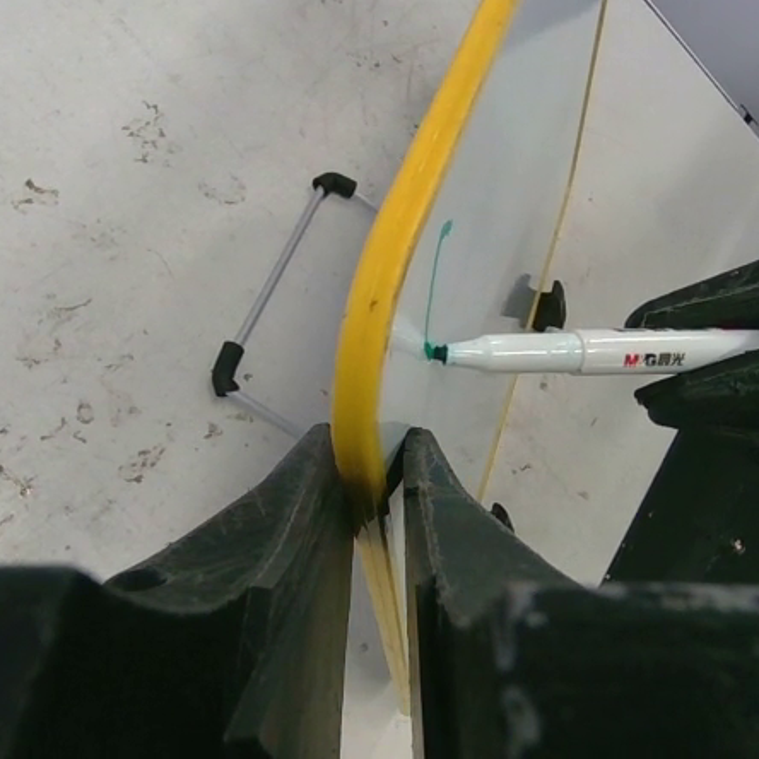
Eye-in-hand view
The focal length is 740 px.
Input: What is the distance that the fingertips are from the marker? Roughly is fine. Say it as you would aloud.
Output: Five centimetres
